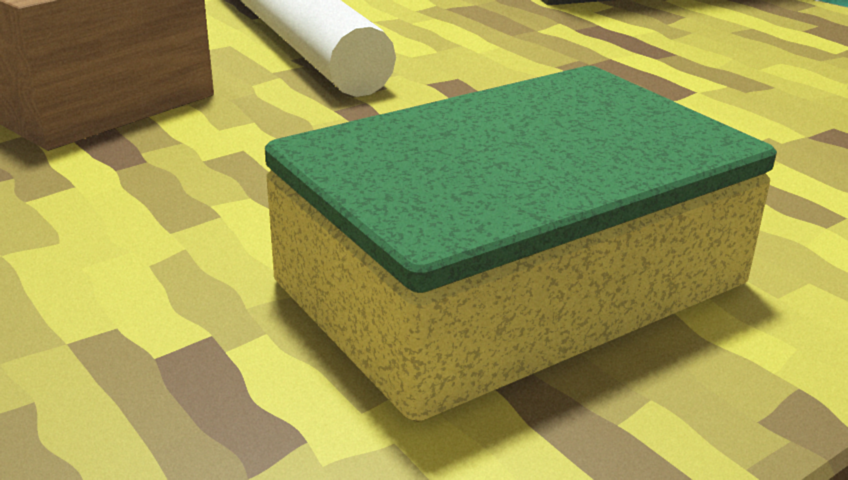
camera to the sponge at (509, 228) distance pls
[cm] No need to be exact.
=> 18 cm
Please report the distance between the lens and the spot at pixel (672, 111). [cm] No need to be exact.
=> 23 cm
Along the viewing direction, how far away is the spot at pixel (145, 48)? [cm] No need to be exact.
=> 31 cm
Give me the depth of the spot at pixel (138, 16). [cm] No need to be exact.
=> 30 cm
The spot at pixel (351, 241) is less than 39 cm from camera, true?
=> Yes
How far from the camera would you say the spot at pixel (361, 271) is? [cm] No need to be exact.
=> 19 cm
